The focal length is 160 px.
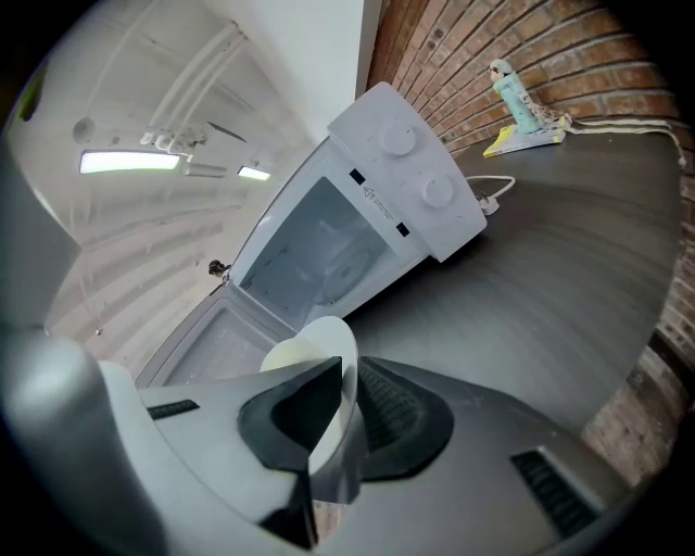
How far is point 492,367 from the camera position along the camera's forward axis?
0.108 metres

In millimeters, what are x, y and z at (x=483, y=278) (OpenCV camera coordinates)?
(170, 2, 175)

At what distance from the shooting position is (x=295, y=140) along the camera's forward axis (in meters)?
3.385

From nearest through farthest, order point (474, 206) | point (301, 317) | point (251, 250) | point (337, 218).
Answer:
point (474, 206), point (251, 250), point (301, 317), point (337, 218)

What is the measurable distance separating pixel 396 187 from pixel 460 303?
0.166m

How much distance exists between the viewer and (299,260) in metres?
0.565

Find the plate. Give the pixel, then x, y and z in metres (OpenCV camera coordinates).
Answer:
(331, 336), at (-0.016, 0.051, 0.135)

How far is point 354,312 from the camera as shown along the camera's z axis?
1.145 ft

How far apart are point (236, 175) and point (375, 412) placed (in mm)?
3797

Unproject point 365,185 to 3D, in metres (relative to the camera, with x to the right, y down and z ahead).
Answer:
(0.022, -0.131, 0.216)

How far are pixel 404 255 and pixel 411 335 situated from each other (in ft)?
0.422

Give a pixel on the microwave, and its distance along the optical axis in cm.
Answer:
(358, 223), 50.3 cm

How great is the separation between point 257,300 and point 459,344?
37.2 centimetres

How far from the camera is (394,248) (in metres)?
0.260

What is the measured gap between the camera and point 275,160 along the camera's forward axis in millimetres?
3515

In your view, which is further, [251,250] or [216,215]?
[216,215]

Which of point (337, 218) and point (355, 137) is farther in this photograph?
point (337, 218)

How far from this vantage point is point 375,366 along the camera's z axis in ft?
0.295

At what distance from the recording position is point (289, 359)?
0.459 feet
